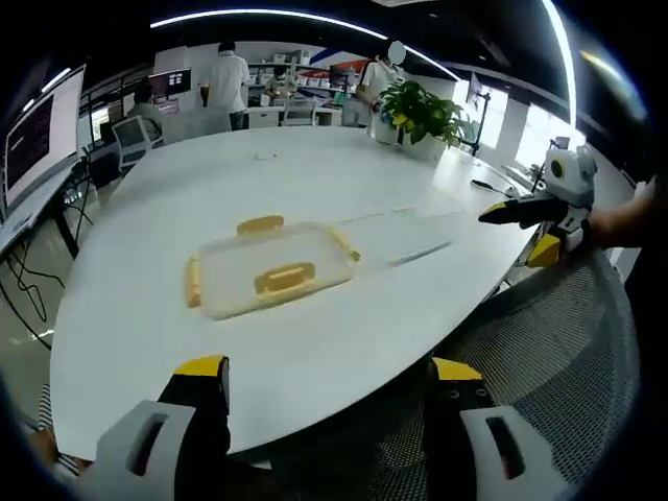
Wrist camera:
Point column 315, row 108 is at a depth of 2.96 metres.
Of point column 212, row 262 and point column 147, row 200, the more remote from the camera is point column 147, row 200.
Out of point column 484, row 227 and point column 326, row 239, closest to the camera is point column 326, row 239.
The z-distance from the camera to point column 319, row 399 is 0.15 metres.
